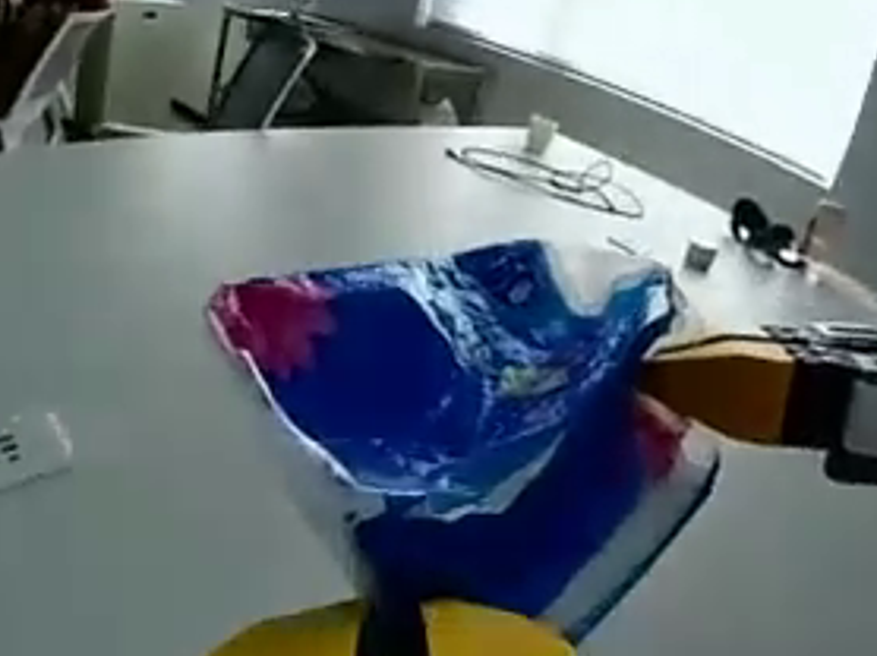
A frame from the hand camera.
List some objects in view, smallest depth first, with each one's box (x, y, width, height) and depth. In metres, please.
- blue and white packet: [208, 240, 511, 400]; 0.151 m
- black cable: [445, 145, 202, 76]; 1.348 m

